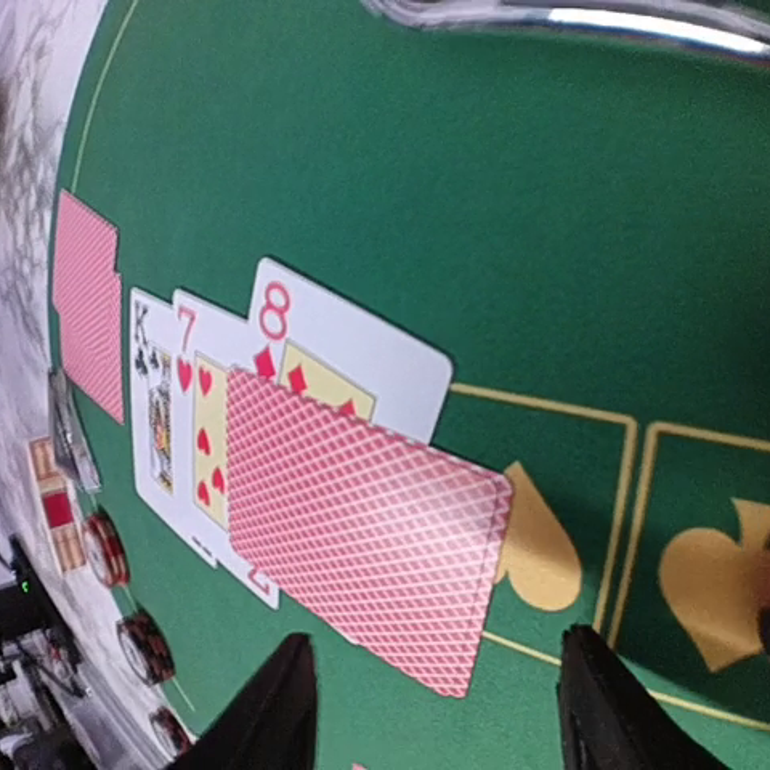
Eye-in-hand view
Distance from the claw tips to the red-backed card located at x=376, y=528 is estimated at 4 centimeters.
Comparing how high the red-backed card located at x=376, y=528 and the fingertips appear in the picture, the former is higher.
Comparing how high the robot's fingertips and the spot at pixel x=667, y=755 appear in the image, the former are higher.
